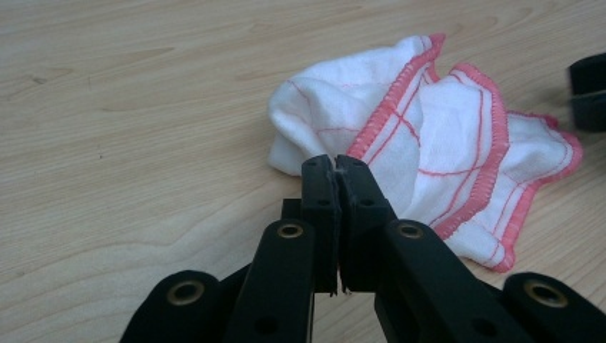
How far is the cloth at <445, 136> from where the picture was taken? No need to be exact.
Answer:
16 centimetres
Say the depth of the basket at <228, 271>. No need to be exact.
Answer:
I can't see the basket here.
